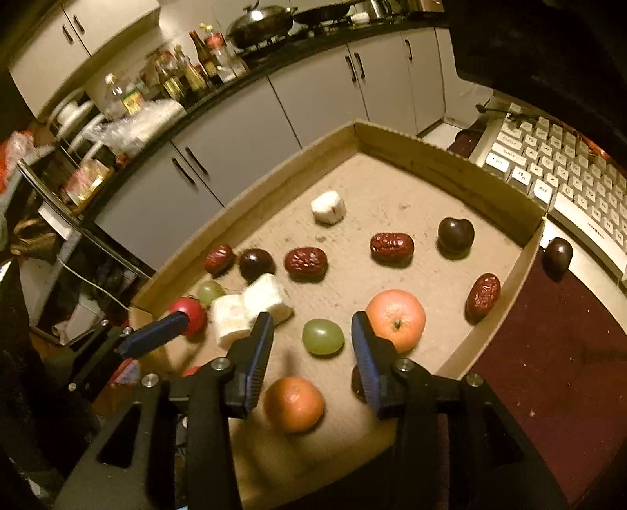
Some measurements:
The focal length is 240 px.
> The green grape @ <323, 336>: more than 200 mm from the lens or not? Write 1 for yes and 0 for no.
0
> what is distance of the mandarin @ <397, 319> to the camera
Its depth is about 118 mm.
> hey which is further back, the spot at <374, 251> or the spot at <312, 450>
That's the spot at <374, 251>.
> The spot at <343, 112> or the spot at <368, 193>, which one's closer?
It's the spot at <368, 193>.
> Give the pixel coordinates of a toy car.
I can't answer that: there isn't a toy car in the photo.
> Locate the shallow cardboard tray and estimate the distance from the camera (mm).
<431, 157>, 164 mm
